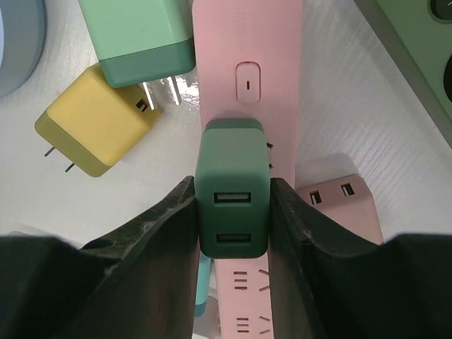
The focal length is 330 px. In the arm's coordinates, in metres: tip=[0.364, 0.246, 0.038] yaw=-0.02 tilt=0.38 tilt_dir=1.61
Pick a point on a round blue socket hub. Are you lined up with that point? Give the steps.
Round blue socket hub: at (11, 12)
Going straight down, the gripper lands at: (234, 178)
Error right in the image ≈ -0.093 m
Error up in the image ≈ 0.069 m
Image right, in the arm's axes = (cos(yaw), sin(yaw)) = (cos(-0.02), sin(-0.02)) = (1.000, -0.020)
Image up, in the arm's axes = (-sin(yaw), cos(yaw)) = (0.020, 1.000)
Move = error right × image right + error up × image up = -0.093 × (1.000, -0.020) + 0.069 × (0.020, 1.000) = (-0.092, 0.071) m
Target = tip + move = (0.364, 0.246) + (-0.092, 0.071) = (0.272, 0.317) m
Length of the move = √((-0.092)² + 0.071²) = 0.116 m
Lined up (within 0.02 m)? 0.116 ≥ 0.02, so no
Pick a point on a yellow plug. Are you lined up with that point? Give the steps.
Yellow plug: at (96, 121)
Going straight down, the gripper lands at: (234, 178)
Error right in the image ≈ -0.065 m
Error up in the image ≈ 0.022 m
Image right, in the arm's axes = (cos(yaw), sin(yaw)) = (cos(-0.02), sin(-0.02)) = (1.000, -0.020)
Image up, in the arm's axes = (-sin(yaw), cos(yaw)) = (0.020, 1.000)
Move = error right × image right + error up × image up = -0.065 × (1.000, -0.020) + 0.022 × (0.020, 1.000) = (-0.065, 0.023) m
Target = tip + move = (0.364, 0.246) + (-0.065, 0.023) = (0.299, 0.269) m
Length of the move = √((-0.065)² + 0.023²) = 0.069 m
Lined up (within 0.02 m)? 0.069 ≥ 0.02, so no
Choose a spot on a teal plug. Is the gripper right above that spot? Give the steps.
Teal plug: at (231, 178)
Going straight down, the gripper lands at: (234, 178)
Error right in the image ≈ 0.001 m
Error up in the image ≈ 0.024 m
Image right, in the arm's axes = (cos(yaw), sin(yaw)) = (cos(-0.02), sin(-0.02)) = (1.000, -0.020)
Image up, in the arm's axes = (-sin(yaw), cos(yaw)) = (0.020, 1.000)
Move = error right × image right + error up × image up = 0.001 × (1.000, -0.020) + 0.024 × (0.020, 1.000) = (0.001, 0.024) m
Target = tip + move = (0.364, 0.246) + (0.001, 0.024) = (0.365, 0.270) m
Length of the move = √(0.001² + 0.024²) = 0.024 m
Lined up (within 0.02 m)? 0.024 ≥ 0.02, so no
